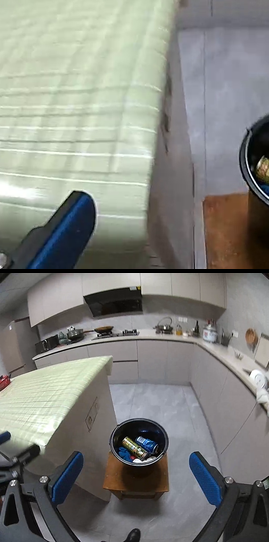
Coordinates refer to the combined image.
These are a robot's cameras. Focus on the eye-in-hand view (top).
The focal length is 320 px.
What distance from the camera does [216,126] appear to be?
142.2 centimetres

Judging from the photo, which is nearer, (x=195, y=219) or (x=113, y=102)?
(x=113, y=102)

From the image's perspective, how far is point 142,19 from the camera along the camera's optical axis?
1.543 feet

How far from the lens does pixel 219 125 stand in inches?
56.07

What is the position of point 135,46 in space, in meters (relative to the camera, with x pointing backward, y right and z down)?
(-0.421, -0.001, -0.119)

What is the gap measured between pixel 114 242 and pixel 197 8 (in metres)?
1.897

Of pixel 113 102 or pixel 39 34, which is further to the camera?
pixel 39 34

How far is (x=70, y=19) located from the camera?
0.524 metres

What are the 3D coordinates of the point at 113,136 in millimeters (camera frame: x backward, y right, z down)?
(-320, -21, 2)

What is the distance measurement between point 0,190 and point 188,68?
1.583m

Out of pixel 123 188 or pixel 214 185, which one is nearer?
pixel 123 188

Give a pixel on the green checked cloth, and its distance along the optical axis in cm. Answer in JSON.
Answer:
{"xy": [27, 74], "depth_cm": 43.2}

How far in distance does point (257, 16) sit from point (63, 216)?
6.767 ft

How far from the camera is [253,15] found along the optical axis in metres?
1.831

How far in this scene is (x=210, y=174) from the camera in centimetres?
126.3

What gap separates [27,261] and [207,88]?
1.604m

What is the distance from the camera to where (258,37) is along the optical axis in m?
1.830

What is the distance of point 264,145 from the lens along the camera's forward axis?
57.2cm
